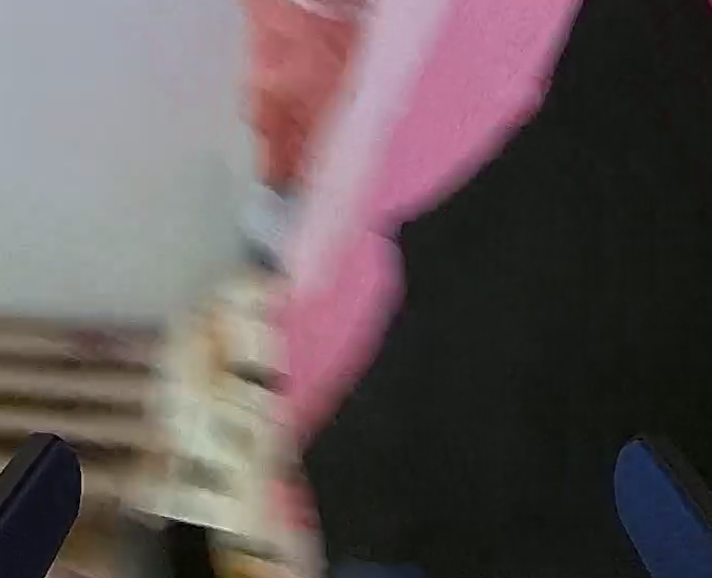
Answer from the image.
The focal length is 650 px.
Tell me how far into the scene the spot at pixel 690,101 sits, measured from the camera. Report lengths in cm. Use a full sentence. Answer: The depth of the spot at pixel 690,101 is 16.4 centimeters.
how far away is the spot at pixel 574,337 from the spot at pixel 677,97
Report lengths in cm. Use a full sentence. Answer: The 3D distance between the spot at pixel 677,97 and the spot at pixel 574,337 comes to 9.2 centimeters.
I wonder if the spot at pixel 68,59 is further away from the camera than the spot at pixel 677,97. Reply YES or NO. Answer: YES.
How far into the scene is the spot at pixel 406,365, counting from the camera in cm? Use a full sentence. Answer: The distance between the lens and the spot at pixel 406,365 is 37.7 centimeters.
Give me the depth of the spot at pixel 574,337. Report lengths in cm. Use a full sentence. Answer: Looking through the camera, the spot at pixel 574,337 is about 22.3 centimeters away.
